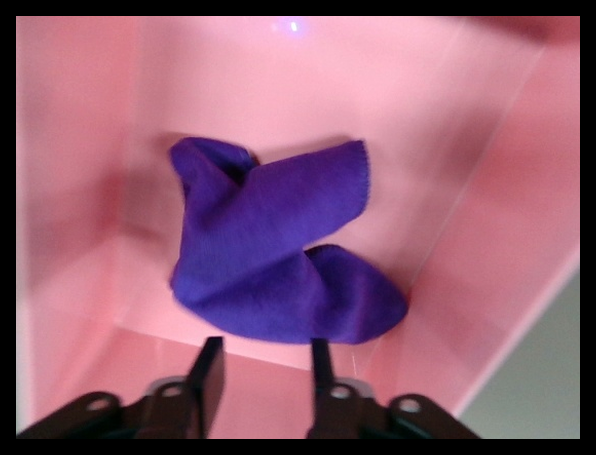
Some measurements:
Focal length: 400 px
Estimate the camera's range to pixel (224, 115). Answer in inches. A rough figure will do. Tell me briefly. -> 10in.
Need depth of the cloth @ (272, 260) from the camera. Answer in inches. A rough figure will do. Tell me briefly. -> The camera is 10in from the cloth @ (272, 260).
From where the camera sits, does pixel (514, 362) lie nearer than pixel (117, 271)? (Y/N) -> N
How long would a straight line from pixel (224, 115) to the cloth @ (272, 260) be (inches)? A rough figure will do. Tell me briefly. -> About 4in apart.
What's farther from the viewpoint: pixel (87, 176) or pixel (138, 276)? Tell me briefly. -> The more distant is pixel (138, 276).
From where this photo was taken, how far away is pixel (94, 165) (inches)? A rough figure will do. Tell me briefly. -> The depth is 9in.
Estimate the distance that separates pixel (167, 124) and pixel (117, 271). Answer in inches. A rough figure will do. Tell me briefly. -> Estimated: 5in.
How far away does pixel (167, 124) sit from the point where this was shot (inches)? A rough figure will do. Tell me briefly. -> The depth is 10in.
